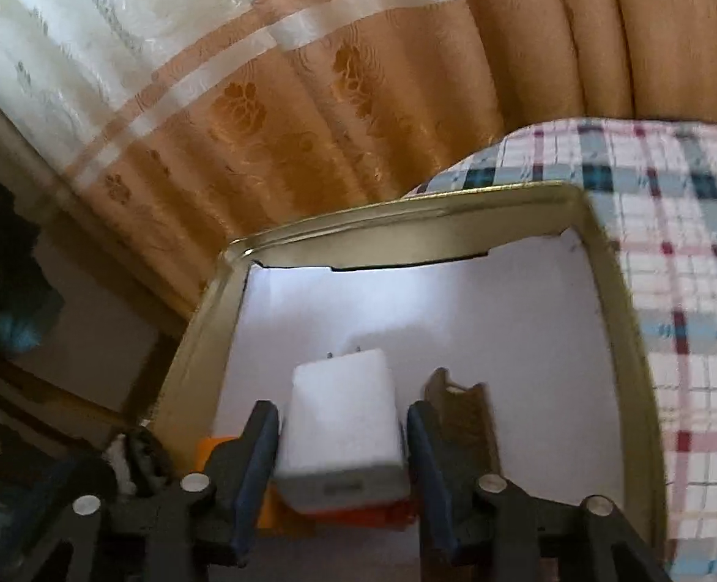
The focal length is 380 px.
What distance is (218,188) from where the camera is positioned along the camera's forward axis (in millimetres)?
576

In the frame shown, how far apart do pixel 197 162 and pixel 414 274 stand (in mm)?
478

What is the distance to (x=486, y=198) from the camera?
0.566 ft

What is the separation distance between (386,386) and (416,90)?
362 mm

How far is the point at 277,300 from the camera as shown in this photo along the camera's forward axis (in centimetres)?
22.0

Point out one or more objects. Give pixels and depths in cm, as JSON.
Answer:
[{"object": "tin box", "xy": [198, 339], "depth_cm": 18.5}, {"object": "brown wooden block", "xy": [464, 425], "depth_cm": 14.2}, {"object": "white charger plug", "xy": [342, 431], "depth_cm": 10.2}]

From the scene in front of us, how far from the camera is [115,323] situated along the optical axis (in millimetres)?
1091

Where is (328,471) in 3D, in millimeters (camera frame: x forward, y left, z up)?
(91, 8, -48)

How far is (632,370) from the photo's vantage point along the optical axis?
103 mm

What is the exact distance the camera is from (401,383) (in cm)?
16.9

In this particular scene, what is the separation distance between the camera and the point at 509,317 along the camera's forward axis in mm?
168

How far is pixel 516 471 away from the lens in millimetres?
125

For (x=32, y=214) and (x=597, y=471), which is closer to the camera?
(x=597, y=471)

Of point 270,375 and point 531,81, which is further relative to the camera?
point 531,81

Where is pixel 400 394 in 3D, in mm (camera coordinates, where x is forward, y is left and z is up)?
(166, -19, -47)

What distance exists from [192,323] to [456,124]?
331mm

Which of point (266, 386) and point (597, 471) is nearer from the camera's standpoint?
point (597, 471)

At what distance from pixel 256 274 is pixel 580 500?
0.21 m
